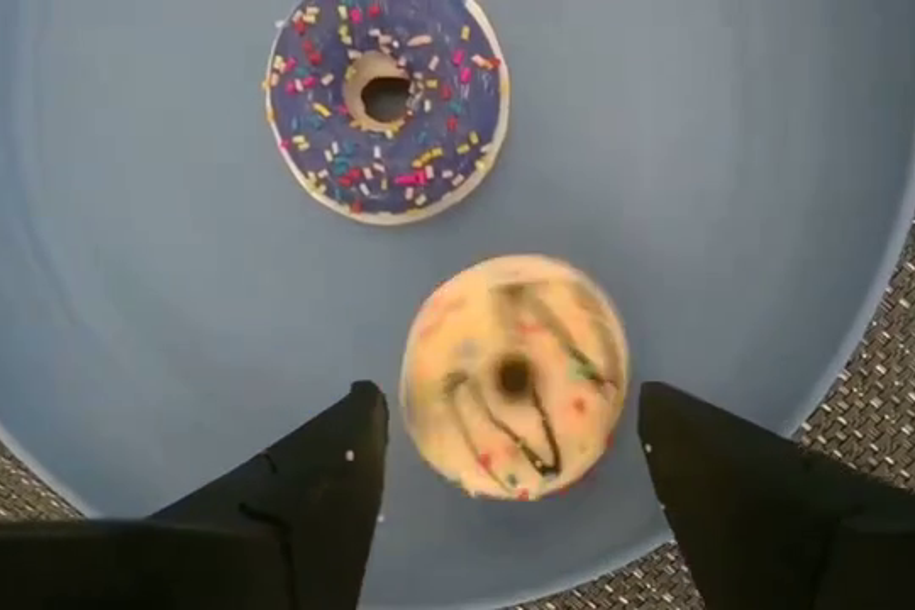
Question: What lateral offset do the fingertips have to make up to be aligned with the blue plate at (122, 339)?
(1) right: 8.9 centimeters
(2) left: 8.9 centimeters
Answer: (2)

